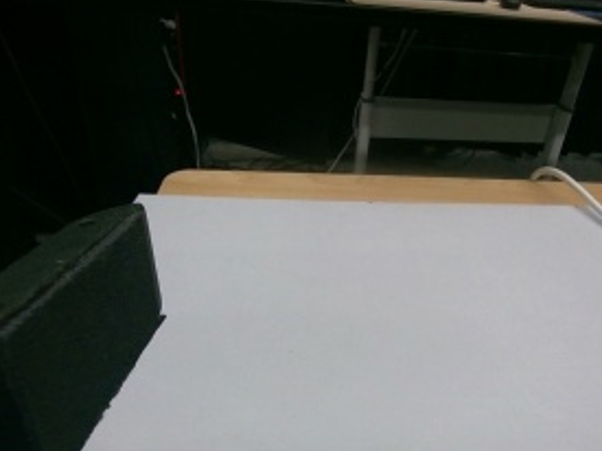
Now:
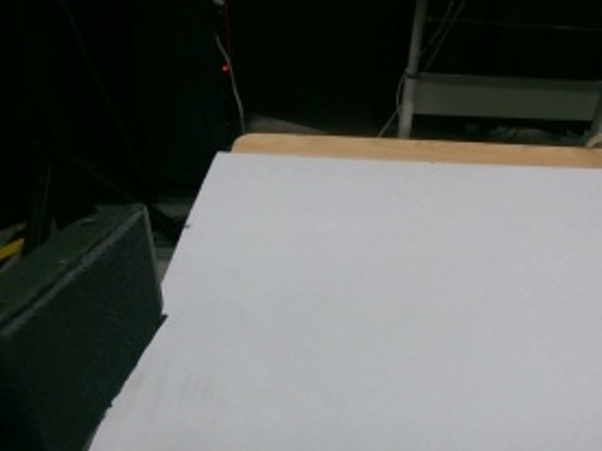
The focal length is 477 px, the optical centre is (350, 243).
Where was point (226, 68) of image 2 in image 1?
[179, 92]
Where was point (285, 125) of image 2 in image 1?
[242, 149]
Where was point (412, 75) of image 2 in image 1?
[368, 99]
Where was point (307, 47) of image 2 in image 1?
[263, 70]
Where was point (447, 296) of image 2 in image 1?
[375, 357]
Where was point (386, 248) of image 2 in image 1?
[313, 301]
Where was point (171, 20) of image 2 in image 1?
[116, 44]
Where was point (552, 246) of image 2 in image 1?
[491, 293]
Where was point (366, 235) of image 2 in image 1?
[293, 286]
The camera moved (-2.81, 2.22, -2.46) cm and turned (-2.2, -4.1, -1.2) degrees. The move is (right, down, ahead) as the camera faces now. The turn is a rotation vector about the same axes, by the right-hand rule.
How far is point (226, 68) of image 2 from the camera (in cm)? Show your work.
Same point in image 1: (179, 92)
Lens distortion: small
Without the rotation = (179, 92) rotated by (2.2, 4.1, 1.2) degrees = (218, 72)
Parallax in x = 218 - 226 = -8 px, too small to triangulate
Depth ≈ 183.3 cm
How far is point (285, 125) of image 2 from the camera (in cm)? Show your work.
Same point in image 1: (242, 149)
Lens distortion: small
Without the rotation = (242, 149) rotated by (2.2, 4.1, 1.2) degrees = (279, 129)
Parallax in x = 279 - 285 = -6 px, too small to triangulate
Depth ≈ 216.7 cm
